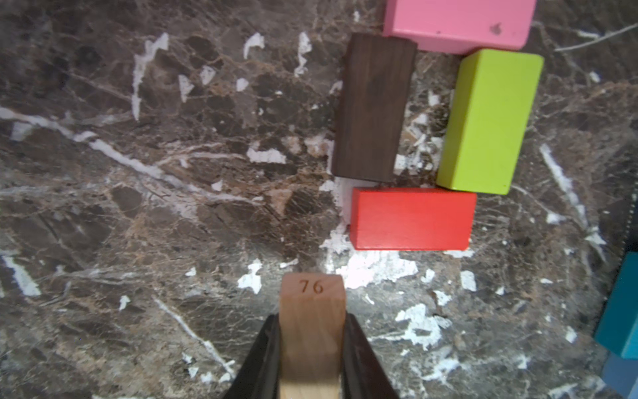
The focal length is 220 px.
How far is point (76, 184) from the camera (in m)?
0.122
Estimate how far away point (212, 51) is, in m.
0.110
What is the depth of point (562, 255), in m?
0.137
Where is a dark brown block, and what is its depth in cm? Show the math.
Location: (379, 59)
Edge pixels: (340, 103), (403, 112)
Apparent size = sqrt((403 - 340)^2 + (112 - 103)^2) = 64 px
True size ≈ 3.0 cm
Depth = focal length * true size / apparent size = 220 * 3.0 / 64 = 10.3 cm
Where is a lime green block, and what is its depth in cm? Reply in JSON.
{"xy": [497, 82], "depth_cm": 10.2}
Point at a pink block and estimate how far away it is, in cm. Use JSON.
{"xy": [457, 27], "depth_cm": 9.7}
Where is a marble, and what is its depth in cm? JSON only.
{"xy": [162, 215], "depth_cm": 12.7}
